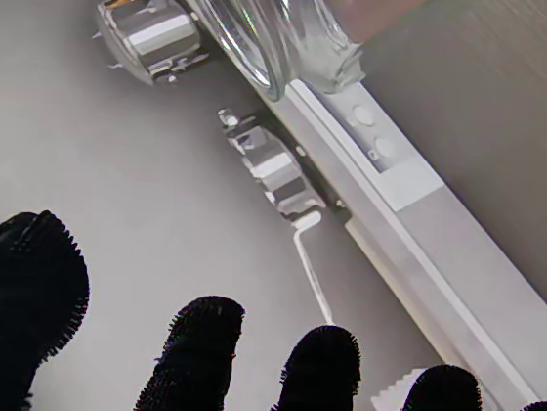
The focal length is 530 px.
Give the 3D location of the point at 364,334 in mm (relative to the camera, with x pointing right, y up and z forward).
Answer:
(78, -111, 459)

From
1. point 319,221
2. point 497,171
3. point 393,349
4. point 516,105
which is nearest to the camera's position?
point 516,105

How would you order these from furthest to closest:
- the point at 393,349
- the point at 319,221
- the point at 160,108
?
the point at 160,108 > the point at 319,221 > the point at 393,349

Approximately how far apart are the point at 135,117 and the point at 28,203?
0.138m

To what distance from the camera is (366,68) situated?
0.221 meters

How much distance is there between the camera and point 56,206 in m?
0.511

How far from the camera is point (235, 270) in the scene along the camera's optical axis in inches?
19.06

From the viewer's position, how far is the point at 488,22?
1.063 ft

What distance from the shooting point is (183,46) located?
0.604m

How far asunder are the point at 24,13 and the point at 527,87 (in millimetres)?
554

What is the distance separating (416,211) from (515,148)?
14.5cm

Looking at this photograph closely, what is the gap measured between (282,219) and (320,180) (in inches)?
2.17

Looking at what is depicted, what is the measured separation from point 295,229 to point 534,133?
0.728 ft

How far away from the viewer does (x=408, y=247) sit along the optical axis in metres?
0.496

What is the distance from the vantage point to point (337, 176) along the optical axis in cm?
52.7

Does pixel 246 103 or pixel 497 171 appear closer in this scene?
pixel 497 171

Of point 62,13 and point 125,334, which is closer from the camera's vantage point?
point 125,334

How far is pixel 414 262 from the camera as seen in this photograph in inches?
19.26

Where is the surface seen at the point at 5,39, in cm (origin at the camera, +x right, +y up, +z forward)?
(-30.6, 18.8, 60.5)

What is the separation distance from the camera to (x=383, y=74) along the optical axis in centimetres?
51.2

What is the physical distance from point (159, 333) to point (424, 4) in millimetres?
351

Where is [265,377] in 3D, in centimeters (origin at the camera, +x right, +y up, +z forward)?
(-0.7, -14.5, 44.1)

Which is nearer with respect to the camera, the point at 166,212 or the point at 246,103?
the point at 166,212
